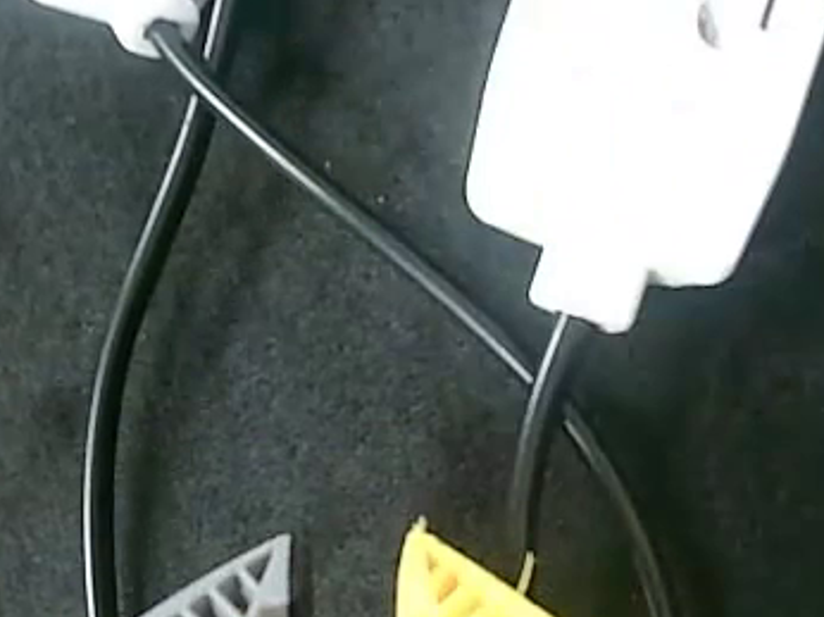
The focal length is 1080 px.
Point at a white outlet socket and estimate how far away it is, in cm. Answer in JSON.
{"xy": [668, 58], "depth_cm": 11.7}
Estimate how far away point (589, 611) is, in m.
0.139
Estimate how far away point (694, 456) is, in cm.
13.5
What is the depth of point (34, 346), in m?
0.167
